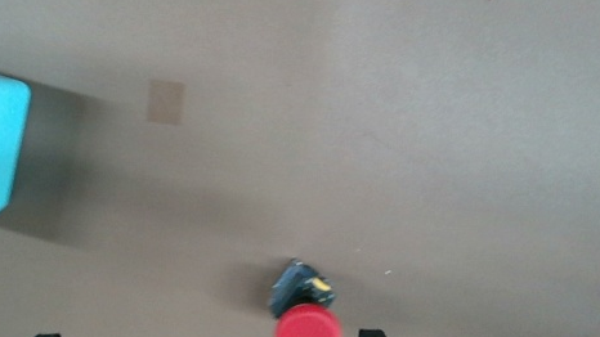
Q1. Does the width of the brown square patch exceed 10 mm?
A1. yes

